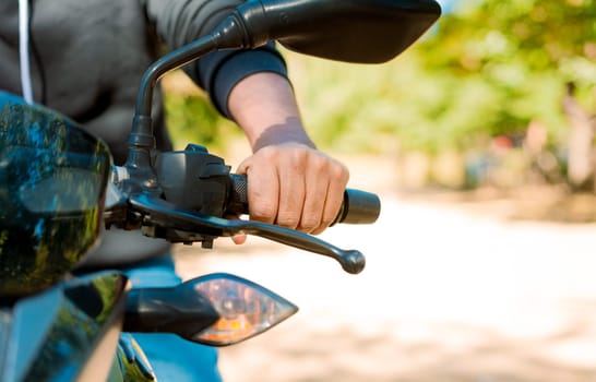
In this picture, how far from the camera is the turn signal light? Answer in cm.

75.6 cm

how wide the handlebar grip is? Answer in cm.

3.3 cm

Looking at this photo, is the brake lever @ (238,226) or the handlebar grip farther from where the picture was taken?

the handlebar grip

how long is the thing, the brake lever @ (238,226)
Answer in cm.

15.9 cm

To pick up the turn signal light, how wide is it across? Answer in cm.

4.2 cm

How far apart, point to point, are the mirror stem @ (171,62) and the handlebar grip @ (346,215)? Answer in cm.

24.2 cm

